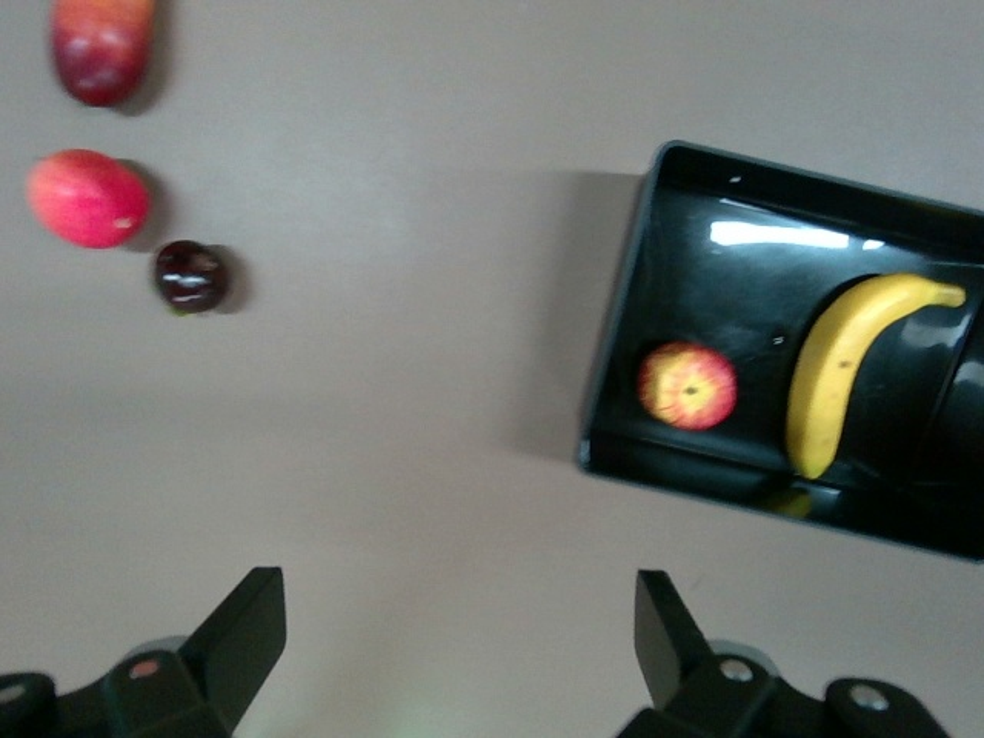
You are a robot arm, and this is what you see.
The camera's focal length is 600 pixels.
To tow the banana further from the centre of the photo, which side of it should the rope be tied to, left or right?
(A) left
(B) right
(B)
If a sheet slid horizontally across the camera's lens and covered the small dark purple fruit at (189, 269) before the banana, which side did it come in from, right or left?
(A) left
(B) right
(A)
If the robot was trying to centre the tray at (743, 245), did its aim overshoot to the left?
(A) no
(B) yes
(B)
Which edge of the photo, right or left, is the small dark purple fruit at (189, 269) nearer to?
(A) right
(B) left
(B)
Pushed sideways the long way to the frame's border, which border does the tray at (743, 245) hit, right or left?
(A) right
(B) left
(B)
